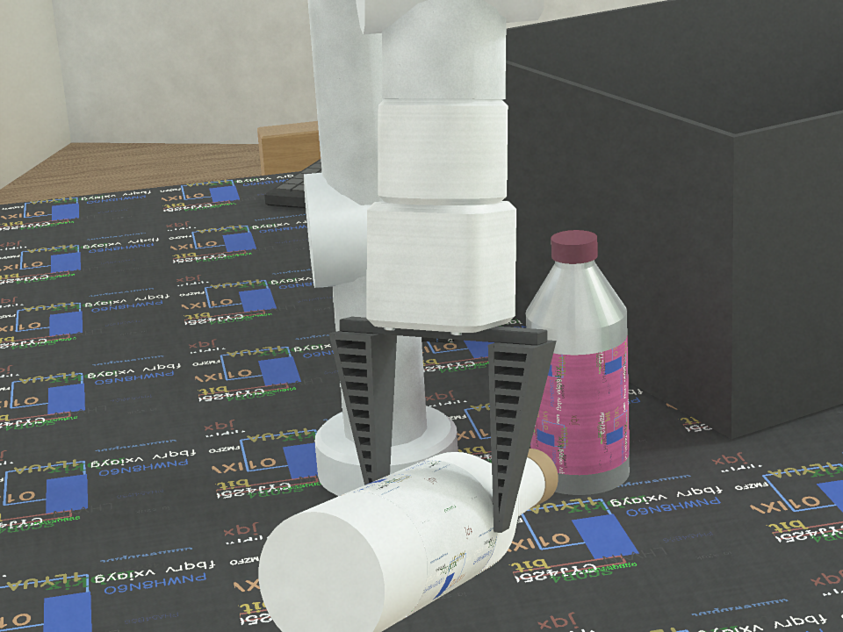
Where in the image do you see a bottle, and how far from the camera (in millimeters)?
[582, 370], 1108 millimeters

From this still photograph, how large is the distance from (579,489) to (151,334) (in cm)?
47.7

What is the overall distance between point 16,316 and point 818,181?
73.3 centimetres

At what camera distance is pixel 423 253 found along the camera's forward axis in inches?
30.24

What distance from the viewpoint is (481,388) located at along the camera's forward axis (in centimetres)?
131.5

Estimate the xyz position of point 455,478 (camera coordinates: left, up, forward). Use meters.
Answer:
(-0.016, -0.075, 0.785)

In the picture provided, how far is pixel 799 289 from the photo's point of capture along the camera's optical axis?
1.19 meters

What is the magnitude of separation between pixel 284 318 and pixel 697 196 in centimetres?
44.5

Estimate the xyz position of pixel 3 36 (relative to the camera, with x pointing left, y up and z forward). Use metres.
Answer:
(1.164, 0.778, 4.740)

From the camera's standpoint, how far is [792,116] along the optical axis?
166.2cm

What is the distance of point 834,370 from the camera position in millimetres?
1231

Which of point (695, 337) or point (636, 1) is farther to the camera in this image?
point (636, 1)

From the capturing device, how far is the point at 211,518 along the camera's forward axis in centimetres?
114.2

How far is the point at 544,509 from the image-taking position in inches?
44.31

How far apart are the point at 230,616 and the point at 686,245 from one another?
417 millimetres

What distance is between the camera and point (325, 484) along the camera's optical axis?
1162 millimetres

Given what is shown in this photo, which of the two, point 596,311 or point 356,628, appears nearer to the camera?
point 356,628

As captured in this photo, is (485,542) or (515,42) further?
(515,42)
